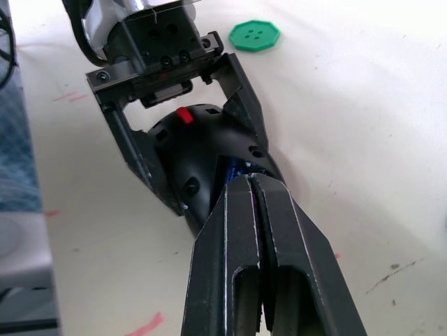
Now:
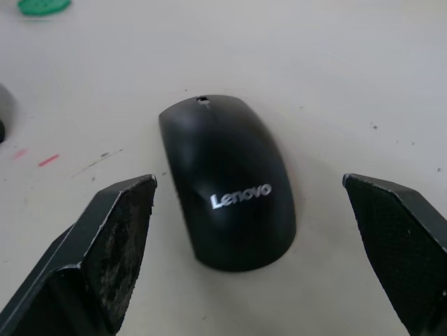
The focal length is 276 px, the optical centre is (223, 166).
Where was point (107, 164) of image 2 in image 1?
[404, 282]
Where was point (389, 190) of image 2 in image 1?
on the gripper
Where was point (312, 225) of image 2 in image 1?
out of view
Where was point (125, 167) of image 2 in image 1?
[429, 292]
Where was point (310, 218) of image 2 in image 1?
out of view
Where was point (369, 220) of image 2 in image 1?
on the gripper
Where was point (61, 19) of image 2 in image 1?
[274, 57]
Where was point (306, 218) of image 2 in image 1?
out of view
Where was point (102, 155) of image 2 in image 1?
[393, 267]
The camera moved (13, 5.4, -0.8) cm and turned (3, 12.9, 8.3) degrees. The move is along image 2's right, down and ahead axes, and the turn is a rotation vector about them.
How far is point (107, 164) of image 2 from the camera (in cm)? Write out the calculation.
Match in image 1: (404, 282)
Lens distortion: small
With the camera's turn undone = (404, 282) rotated by (-3, -12.9, -8.3) degrees = (342, 264)
Disparity in x = 342 - 107 = 235 px
Pixels from centre = 342 - 223 = 119 px
Depth = (focal length * move right - pixels from centre * move ahead) / disparity = (276 * 13 - 119 * (-0.8)) / 235 = (3588 - (-95.2)) / 235 = 3683.2 / 235 = 15.7 cm
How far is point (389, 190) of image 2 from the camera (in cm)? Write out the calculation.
Match in image 1: it moves with the camera, so can't triangulate
Estimated depth ≈ 7.4 cm
